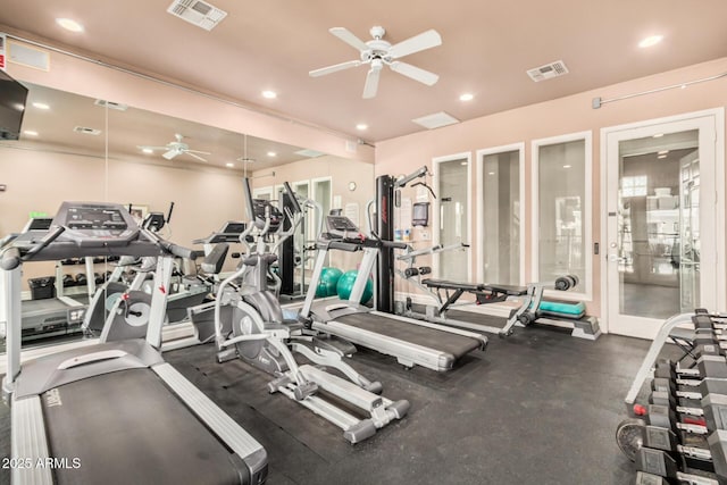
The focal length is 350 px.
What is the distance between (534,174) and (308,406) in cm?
441

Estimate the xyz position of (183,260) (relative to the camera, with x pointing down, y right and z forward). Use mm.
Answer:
(276, -2738, 5289)

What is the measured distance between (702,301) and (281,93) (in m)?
5.53

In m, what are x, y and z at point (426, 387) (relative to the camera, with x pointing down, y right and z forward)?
(1.19, 0.52, 2.86)

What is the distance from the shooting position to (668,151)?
410cm

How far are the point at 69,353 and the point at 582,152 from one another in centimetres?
586

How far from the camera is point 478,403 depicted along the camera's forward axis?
2.60m

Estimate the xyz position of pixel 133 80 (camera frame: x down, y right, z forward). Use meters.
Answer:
(-1.78, -2.52, 3.81)

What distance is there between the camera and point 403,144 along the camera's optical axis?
21.5 ft

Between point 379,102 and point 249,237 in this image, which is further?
point 379,102

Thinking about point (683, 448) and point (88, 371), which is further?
point (88, 371)

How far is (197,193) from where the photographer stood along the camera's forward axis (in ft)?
15.2

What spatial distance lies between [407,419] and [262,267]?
5.86 ft

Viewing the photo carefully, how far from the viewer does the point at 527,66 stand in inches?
151

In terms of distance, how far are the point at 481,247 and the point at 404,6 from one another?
3.79m

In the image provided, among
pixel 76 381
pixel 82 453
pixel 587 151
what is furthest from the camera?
pixel 587 151

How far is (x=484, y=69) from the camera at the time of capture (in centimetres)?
391

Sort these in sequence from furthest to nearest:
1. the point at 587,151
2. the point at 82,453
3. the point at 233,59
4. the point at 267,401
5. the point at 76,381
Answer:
the point at 587,151 → the point at 233,59 → the point at 267,401 → the point at 76,381 → the point at 82,453

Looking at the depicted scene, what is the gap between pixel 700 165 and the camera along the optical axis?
3865 millimetres

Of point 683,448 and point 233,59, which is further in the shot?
point 233,59

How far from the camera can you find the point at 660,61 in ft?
12.3

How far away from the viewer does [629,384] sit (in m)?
2.89

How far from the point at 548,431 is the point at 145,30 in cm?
453
